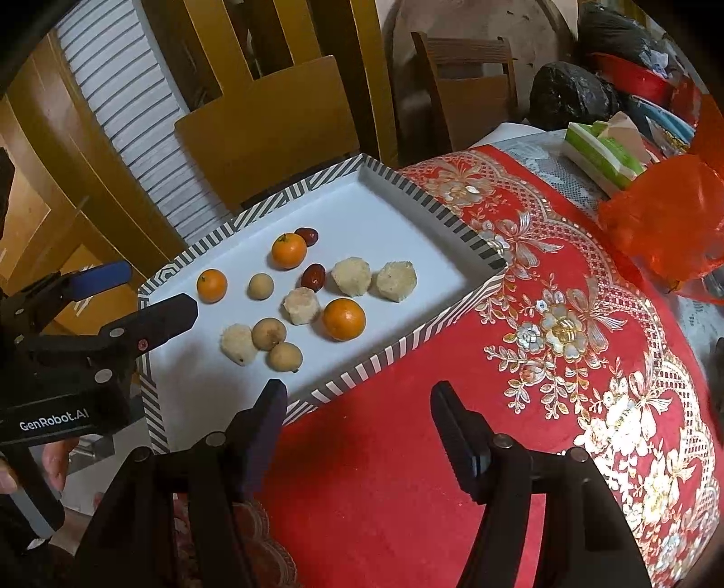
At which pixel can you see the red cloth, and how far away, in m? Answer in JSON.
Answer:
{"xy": [407, 475], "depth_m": 0.167}

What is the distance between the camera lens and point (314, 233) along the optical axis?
0.28 metres

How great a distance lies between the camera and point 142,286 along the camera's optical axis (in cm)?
26.5

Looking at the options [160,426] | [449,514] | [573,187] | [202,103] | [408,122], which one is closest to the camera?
[449,514]

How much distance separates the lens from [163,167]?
472mm

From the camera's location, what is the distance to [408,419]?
187mm

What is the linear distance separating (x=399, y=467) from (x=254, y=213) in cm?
29.1

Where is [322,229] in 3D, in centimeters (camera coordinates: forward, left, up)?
(29.4, 3.8, 9.0)

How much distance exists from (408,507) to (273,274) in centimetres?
24.2

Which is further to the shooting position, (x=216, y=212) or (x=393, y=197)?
(x=216, y=212)

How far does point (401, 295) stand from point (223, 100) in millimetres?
580

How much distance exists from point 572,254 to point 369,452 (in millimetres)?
278

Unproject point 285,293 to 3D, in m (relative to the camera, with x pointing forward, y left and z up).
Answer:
(0.258, 0.068, 0.018)

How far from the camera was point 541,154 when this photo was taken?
0.33 metres

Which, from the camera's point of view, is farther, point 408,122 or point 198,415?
point 408,122

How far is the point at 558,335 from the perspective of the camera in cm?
19.2

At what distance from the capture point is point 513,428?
16.7cm

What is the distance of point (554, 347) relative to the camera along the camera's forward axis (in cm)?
18.8
